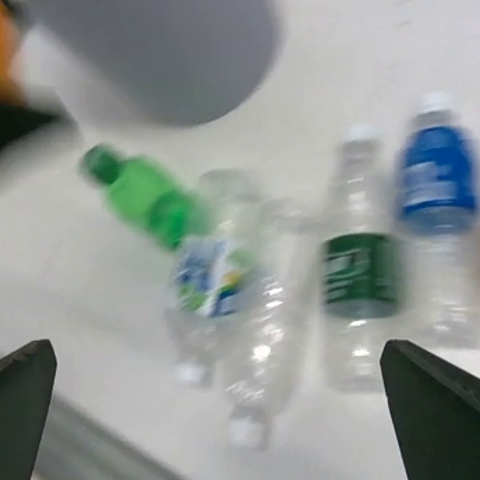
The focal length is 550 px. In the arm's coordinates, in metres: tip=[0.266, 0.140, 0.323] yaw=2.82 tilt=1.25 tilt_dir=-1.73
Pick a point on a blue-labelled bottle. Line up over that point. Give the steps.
Blue-labelled bottle: at (437, 205)
Where the gripper would land: (411, 431)
Error right in the picture ≈ 0.048 m
Error up in the picture ≈ 0.155 m
Picture right, in the arm's axes = (cos(yaw), sin(yaw)) = (cos(2.82), sin(2.82)) = (-0.949, 0.316)
Picture up, in the arm's axes = (-sin(yaw), cos(yaw)) = (-0.316, -0.949)
Move = error right × picture right + error up × picture up = 0.048 × (-0.949, 0.316) + 0.155 × (-0.316, -0.949) = (-0.095, -0.132) m
Target = tip + move = (0.266, 0.140) + (-0.095, -0.132) = (0.171, 0.008) m
Distance to move = √((-0.095)² + (-0.132)²) = 0.163 m
Lined up to begin with (within 0.02 m)? 0.163 ≥ 0.02, so no
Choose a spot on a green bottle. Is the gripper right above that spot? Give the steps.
Green bottle: at (143, 193)
Where the gripper would land: (411, 431)
Error right in the picture ≈ -0.186 m
Error up in the picture ≈ 0.204 m
Picture right, in the arm's axes = (cos(yaw), sin(yaw)) = (cos(2.82), sin(2.82)) = (-0.949, 0.316)
Picture up, in the arm's axes = (-sin(yaw), cos(yaw)) = (-0.316, -0.949)
Move = error right × picture right + error up × picture up = -0.186 × (-0.949, 0.316) + 0.204 × (-0.316, -0.949) = (0.112, -0.252) m
Target = tip + move = (0.266, 0.140) + (0.112, -0.252) = (0.378, -0.112) m
Distance to move = √(0.112² + (-0.252)²) = 0.276 m
Lined up (within 0.02 m)? 0.276 ≥ 0.02, so no
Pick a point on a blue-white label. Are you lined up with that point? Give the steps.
Blue-white label: at (437, 177)
Where the gripper would land: (411, 431)
Error right in the picture ≈ 0.052 m
Error up in the picture ≈ 0.179 m
Picture right, in the arm's axes = (cos(yaw), sin(yaw)) = (cos(2.82), sin(2.82)) = (-0.949, 0.316)
Picture up, in the arm's axes = (-sin(yaw), cos(yaw)) = (-0.316, -0.949)
Move = error right × picture right + error up × picture up = 0.052 × (-0.949, 0.316) + 0.179 × (-0.316, -0.949) = (-0.106, -0.153) m
Target = tip + move = (0.266, 0.140) + (-0.106, -0.153) = (0.160, -0.013) m
Distance to move = √((-0.106)² + (-0.153)²) = 0.186 m
Lined up (within 0.02 m)? 0.186 ≥ 0.02, so no
